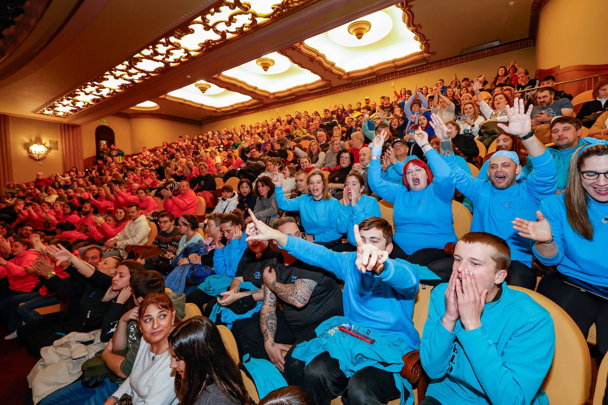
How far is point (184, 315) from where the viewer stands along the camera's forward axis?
1.96m

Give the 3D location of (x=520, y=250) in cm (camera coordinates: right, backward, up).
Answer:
(132, -194, -29)

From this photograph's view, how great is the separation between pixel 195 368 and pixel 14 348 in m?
3.36

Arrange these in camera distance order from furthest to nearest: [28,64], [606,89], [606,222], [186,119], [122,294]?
1. [186,119]
2. [28,64]
3. [606,89]
4. [122,294]
5. [606,222]

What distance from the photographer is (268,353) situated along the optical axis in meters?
1.80

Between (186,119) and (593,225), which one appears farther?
(186,119)

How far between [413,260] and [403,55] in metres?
9.00

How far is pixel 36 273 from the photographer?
3512 mm

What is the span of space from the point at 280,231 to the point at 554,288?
149cm

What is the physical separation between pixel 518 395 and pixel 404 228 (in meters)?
1.61

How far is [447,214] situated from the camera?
2330mm

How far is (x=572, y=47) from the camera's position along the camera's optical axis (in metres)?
5.19

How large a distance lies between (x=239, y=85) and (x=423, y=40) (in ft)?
20.1

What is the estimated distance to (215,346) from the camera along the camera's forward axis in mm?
1326

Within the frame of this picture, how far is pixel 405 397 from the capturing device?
132 cm

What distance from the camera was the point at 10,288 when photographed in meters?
3.91

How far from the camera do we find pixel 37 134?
11.4 metres

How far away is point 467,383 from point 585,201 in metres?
1.03

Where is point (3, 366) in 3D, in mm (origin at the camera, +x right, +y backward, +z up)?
(-2753, -2926, -1504)

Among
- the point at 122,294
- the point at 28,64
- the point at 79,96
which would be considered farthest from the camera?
the point at 79,96

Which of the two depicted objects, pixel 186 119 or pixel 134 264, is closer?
pixel 134 264

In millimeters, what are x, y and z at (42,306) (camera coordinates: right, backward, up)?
(-2820, -3443, -1120)

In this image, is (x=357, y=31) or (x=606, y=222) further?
(x=357, y=31)
